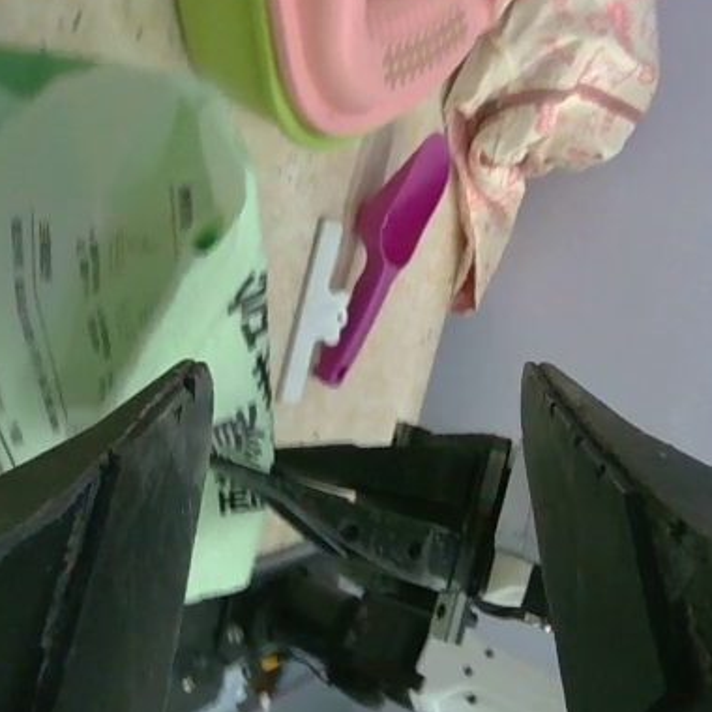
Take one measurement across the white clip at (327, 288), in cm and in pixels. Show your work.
Real span ≈ 14.6 cm
Edge pixels: (303, 393), (342, 226)
Span in pixels = √((342 - 303)² + (393 - 226)²) = 171 px
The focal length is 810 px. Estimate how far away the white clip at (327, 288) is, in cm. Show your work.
Distance = focal length × real span / span in pixels = 810 × 14.6 / 171 = 69.2 cm
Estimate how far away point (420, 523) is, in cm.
30.3
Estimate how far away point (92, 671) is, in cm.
8.5
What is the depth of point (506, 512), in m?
0.299
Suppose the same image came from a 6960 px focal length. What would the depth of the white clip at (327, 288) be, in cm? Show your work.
Distance = focal length × real span / span in pixels = 6960 × 14.6 / 171 = 594.2 cm
